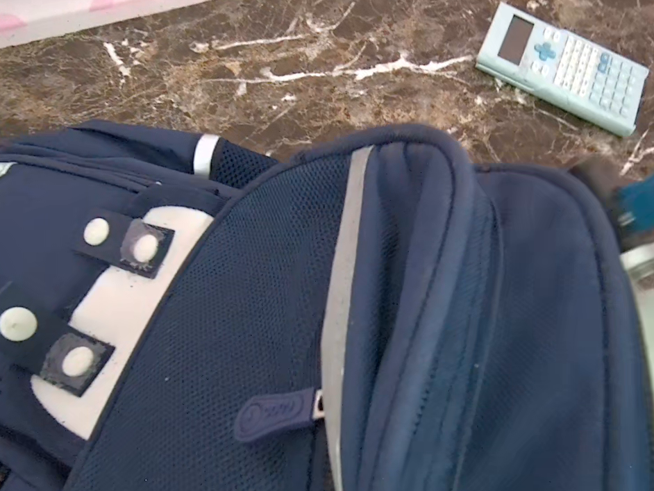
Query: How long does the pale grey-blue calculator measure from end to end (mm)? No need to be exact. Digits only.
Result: 161
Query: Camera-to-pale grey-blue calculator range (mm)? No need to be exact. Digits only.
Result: 454
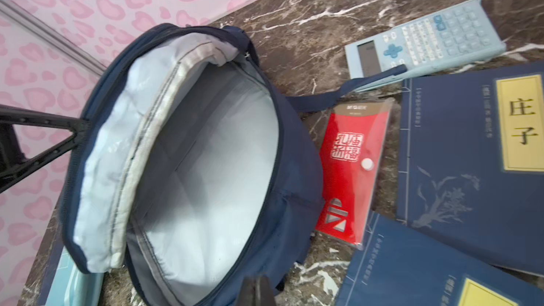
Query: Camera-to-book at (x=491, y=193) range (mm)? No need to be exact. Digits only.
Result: 233
